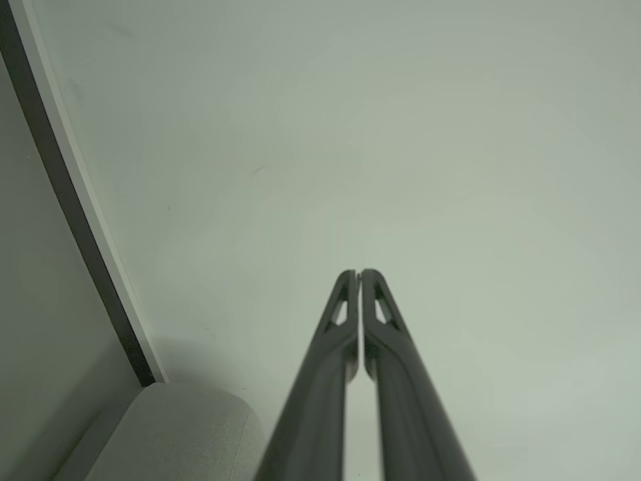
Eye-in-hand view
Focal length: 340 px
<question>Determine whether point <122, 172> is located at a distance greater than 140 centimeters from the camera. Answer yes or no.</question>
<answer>no</answer>
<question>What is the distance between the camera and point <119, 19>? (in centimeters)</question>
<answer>47 centimeters</answer>
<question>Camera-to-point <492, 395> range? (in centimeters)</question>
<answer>77 centimeters</answer>
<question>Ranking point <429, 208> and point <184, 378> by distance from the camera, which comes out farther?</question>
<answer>point <184, 378></answer>
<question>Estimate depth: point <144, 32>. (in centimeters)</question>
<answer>47 centimeters</answer>
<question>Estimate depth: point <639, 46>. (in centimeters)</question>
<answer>39 centimeters</answer>
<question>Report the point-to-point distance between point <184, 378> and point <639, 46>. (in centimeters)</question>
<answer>109 centimeters</answer>
